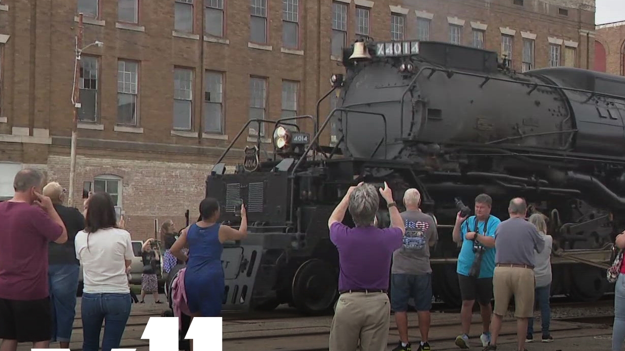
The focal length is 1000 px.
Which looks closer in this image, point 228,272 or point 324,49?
point 228,272

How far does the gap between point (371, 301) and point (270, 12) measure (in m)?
28.5

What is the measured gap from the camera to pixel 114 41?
3179cm

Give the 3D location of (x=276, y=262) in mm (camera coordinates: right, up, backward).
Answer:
(-526, -1267, -14615)

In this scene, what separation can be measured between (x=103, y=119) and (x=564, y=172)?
58.8 feet

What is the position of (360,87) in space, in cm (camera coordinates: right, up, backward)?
(81, 149, -1700)

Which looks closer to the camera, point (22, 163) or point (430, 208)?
point (430, 208)

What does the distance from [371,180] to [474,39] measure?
24.9m

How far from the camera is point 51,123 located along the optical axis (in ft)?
99.8

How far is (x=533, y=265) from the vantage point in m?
10.7

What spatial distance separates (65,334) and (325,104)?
93.5 feet

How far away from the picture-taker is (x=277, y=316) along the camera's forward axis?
601 inches

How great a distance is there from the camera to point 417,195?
35.0ft

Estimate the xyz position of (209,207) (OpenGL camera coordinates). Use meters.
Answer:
(-0.94, -0.29, -9.23)

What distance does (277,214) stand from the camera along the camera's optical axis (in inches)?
605

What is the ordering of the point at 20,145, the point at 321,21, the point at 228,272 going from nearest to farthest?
1. the point at 228,272
2. the point at 20,145
3. the point at 321,21

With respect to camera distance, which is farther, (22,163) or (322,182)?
(22,163)

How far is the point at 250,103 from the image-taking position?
1367 inches

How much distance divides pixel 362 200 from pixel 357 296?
70cm

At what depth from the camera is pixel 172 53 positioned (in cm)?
3298

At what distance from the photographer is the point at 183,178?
33.2m

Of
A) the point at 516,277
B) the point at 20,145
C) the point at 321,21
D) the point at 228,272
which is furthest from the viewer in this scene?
the point at 321,21

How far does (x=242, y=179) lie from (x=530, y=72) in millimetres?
6315
